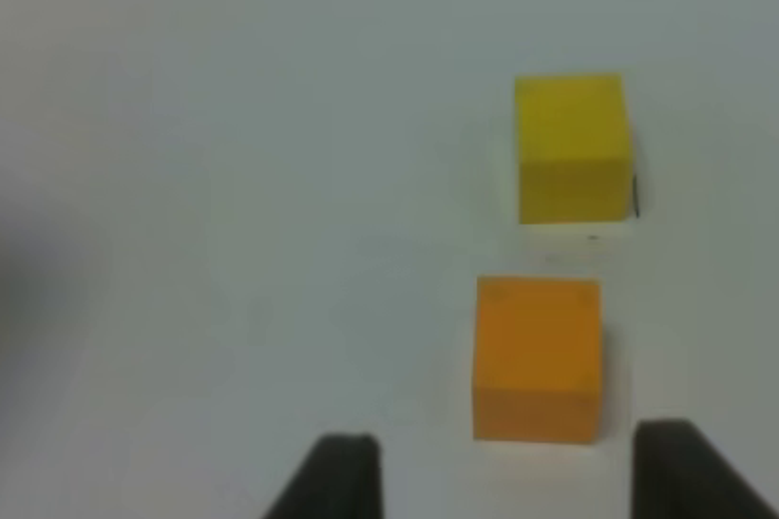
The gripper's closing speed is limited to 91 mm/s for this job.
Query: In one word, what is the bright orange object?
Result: Cube
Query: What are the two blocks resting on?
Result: The two blocks are resting on a plain, pale grey surface.
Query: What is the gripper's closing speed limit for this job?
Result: The gripper's closing speed limit is 91 mm/s.
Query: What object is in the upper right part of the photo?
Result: A yellow cube
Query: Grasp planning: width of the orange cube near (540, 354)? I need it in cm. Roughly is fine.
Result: 4
